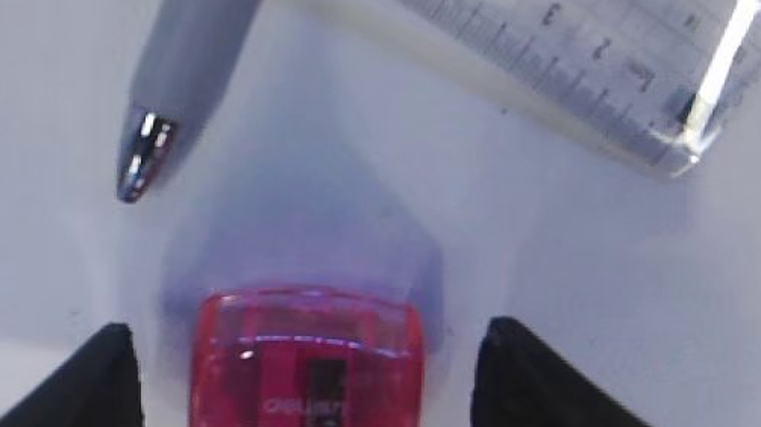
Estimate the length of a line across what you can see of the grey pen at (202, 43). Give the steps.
Actual span ≈ 1.3 cm
Opposite edges: (153, 26), (238, 56)
Apparent span = sqrt((238 - 153)^2 + (56 - 26)^2) = 90 px
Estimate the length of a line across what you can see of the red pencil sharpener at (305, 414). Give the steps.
Actual span ≈ 3.6 cm
Opposite edges: (190, 410), (419, 419)
Apparent span = sqrt((419 - 190)^2 + (419 - 410)^2) = 229 px
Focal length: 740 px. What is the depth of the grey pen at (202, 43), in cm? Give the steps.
Distance from the camera = focal length * actual span / apparent span = 740 * 1.3 / 90 = 10.7 cm
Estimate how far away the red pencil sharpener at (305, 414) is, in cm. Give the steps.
Distance from the camera = focal length * actual span / apparent span = 740 * 3.6 / 229 = 11.6 cm
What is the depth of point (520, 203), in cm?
12.4
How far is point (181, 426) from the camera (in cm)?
13.8
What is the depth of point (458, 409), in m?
0.136
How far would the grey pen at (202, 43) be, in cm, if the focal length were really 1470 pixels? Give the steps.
Distance from the camera = focal length * actual span / apparent span = 1470 * 1.3 / 90 = 21.2 cm
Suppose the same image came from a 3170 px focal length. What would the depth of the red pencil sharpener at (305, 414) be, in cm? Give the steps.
Distance from the camera = focal length * actual span / apparent span = 3170 * 3.6 / 229 = 49.8 cm
